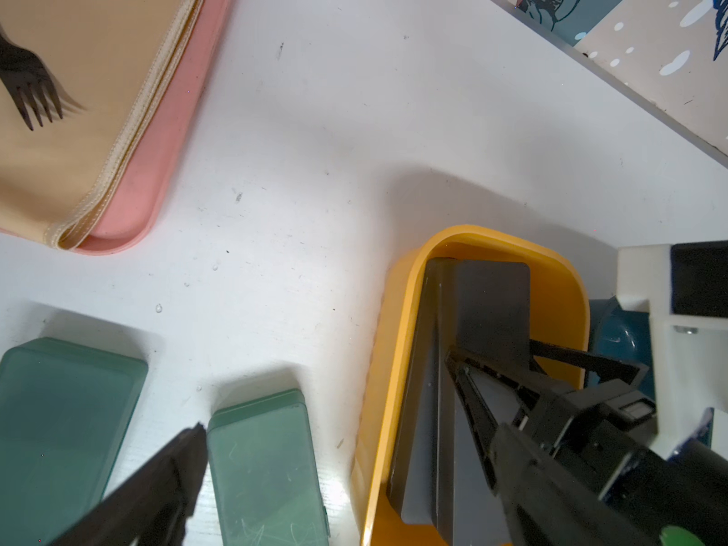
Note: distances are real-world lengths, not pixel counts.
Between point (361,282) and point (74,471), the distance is 21.7 cm.
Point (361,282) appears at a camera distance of 25.7 cm.
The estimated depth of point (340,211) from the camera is 25.2 cm.
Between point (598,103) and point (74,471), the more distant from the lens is point (598,103).
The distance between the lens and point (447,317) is 20.2 cm.
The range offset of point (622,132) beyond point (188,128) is 15.2 cm.
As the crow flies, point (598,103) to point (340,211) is 33.0 cm.
